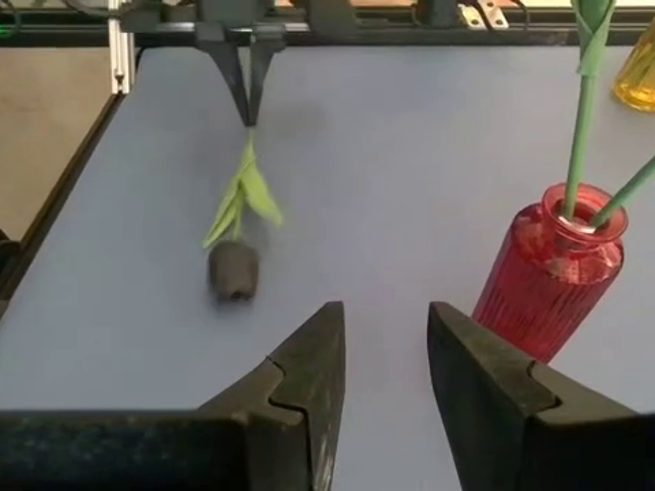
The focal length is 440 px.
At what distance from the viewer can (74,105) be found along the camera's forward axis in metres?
2.035

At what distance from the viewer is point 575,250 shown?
0.587 ft

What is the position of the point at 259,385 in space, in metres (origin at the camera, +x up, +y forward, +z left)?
(-0.020, 0.065, 0.010)

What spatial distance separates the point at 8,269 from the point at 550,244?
36.5cm

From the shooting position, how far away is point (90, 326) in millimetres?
306

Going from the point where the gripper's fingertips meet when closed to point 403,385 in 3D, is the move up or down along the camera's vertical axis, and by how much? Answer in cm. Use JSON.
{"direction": "down", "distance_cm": 6.7}

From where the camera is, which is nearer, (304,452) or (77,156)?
(304,452)

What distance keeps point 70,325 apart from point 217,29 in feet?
0.800

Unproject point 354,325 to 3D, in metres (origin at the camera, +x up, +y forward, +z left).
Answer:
(-0.054, 0.299, -0.018)

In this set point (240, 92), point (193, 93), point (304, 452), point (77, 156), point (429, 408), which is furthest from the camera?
point (193, 93)

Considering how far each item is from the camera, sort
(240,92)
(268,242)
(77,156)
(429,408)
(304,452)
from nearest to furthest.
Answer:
(304,452) → (429,408) → (268,242) → (240,92) → (77,156)

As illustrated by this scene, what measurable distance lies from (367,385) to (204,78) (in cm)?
40.2

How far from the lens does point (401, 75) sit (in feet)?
1.648

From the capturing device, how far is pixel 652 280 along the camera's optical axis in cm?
31.2

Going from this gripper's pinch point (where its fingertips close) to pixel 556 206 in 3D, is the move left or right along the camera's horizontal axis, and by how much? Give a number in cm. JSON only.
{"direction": "right", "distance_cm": 8.3}

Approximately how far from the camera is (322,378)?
6.8cm

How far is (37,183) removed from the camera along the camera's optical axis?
5.572 feet

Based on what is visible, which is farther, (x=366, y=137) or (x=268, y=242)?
(x=366, y=137)

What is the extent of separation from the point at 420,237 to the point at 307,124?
18.0 cm

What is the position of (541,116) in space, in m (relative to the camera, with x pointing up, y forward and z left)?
(0.133, 0.445, -0.221)

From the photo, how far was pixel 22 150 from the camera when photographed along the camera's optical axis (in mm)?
1830

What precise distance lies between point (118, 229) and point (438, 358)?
33.4cm

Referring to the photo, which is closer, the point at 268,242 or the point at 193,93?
the point at 268,242

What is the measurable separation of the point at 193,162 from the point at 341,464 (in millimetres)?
293

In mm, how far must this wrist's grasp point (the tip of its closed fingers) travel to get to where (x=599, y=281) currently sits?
124

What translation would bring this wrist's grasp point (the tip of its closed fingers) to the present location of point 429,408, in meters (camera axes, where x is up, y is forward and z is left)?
(-0.078, 0.152, -0.046)

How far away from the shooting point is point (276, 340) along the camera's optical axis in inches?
11.57
